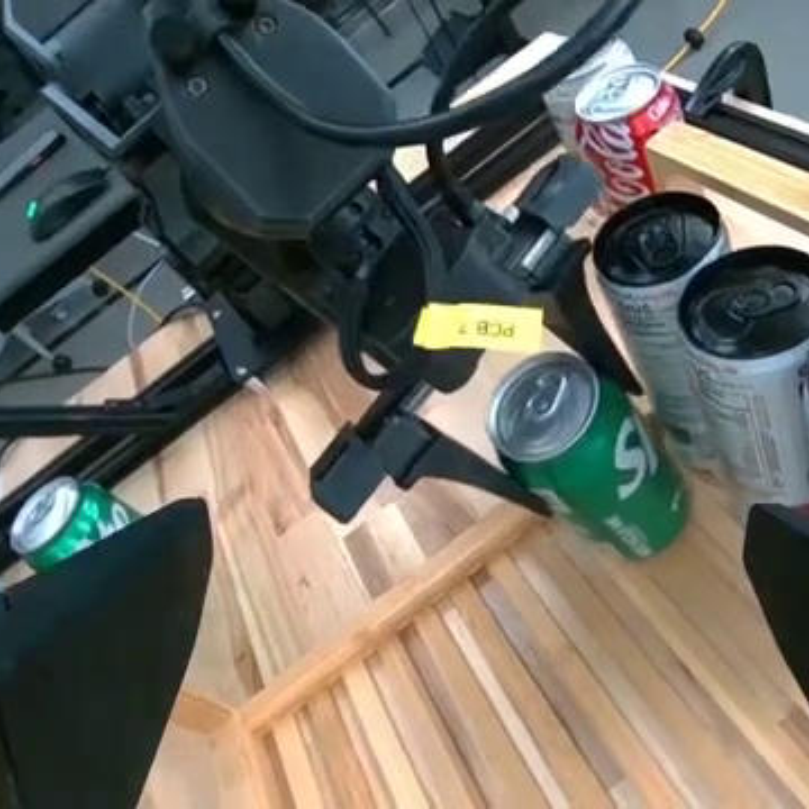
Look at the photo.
Prompt: Estimate the width of the green aluminium soda can near (576, 448): is it above 1.1in? (yes/no)
Response: yes

Prompt: Given that the green aluminium soda can near (576, 448) won't move, must the dark-topped can near (760, 300) go left or right to reach it?
Response: left

Prompt: Should the red can near (625, 104) be slid right or left to be centred horizontally, assuming the camera doesn't move?
Response: left

